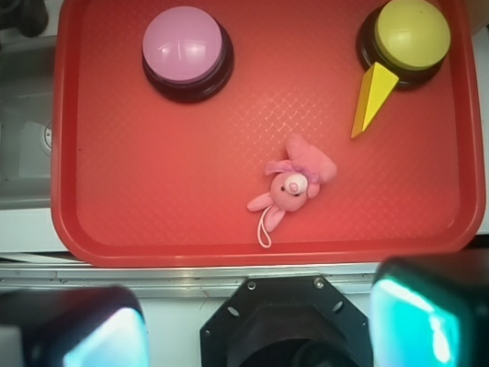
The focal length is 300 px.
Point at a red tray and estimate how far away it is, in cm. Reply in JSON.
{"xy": [165, 222], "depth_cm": 28.0}
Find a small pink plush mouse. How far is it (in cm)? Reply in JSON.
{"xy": [293, 187], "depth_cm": 25.4}
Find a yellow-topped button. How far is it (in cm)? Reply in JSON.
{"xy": [410, 37], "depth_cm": 25.7}
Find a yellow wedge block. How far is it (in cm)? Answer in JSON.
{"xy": [375, 97], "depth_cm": 25.8}
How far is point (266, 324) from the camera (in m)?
0.227
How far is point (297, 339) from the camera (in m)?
0.191
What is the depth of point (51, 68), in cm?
28.6
